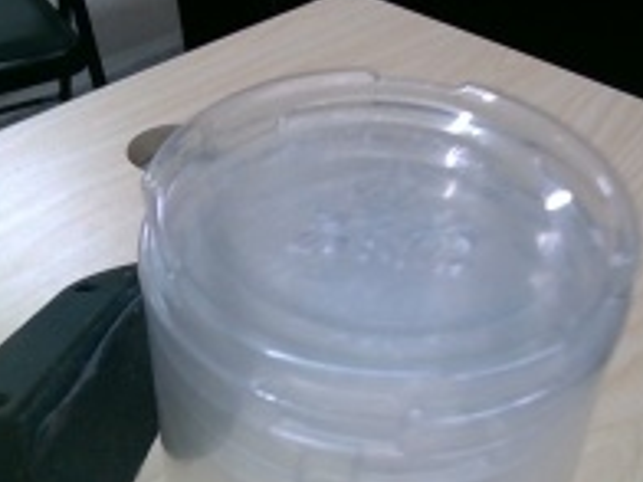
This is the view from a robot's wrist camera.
The range from the camera to the surface at (63, 40) is 103.2 centimeters.
Of the surface at (57, 247) and the surface at (162, 34), nearest the camera position is the surface at (57, 247).
Between the surface at (388, 73) and the surface at (608, 414), the lens is nearest to the surface at (608, 414).
The camera is separated from the surface at (221, 63) by 48.6 centimeters.
The surface at (218, 73) lies at roughly 47.5 centimeters from the camera.
Measured point to point, the surface at (63, 40) and the surface at (221, 63) are 64.2 centimeters apart.
The vector from the surface at (162, 34) to the surface at (608, 414) has a length of 165.6 centimeters.
